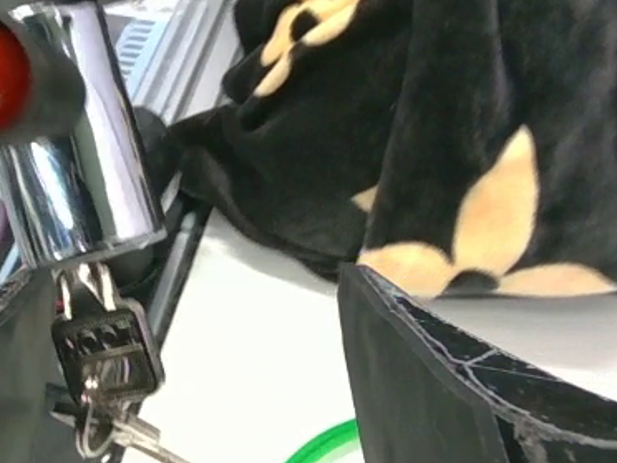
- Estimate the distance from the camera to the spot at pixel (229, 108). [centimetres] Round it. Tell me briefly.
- Roughly 50 centimeters from the viewpoint.
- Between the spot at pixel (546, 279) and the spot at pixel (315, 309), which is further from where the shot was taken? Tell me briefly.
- The spot at pixel (315, 309) is the more distant one.
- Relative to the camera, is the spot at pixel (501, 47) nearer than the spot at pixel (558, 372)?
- yes
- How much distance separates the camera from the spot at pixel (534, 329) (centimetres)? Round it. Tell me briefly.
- The camera is 50 centimeters from the spot at pixel (534, 329).
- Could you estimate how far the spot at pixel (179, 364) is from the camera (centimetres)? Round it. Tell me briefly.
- About 48 centimeters.
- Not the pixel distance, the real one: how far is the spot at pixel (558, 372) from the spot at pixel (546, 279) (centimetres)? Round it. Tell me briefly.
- They're about 9 centimeters apart.
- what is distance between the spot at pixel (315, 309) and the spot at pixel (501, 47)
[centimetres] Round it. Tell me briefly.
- approx 21 centimeters
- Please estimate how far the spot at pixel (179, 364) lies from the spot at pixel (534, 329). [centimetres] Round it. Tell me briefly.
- About 24 centimeters, straight-line.
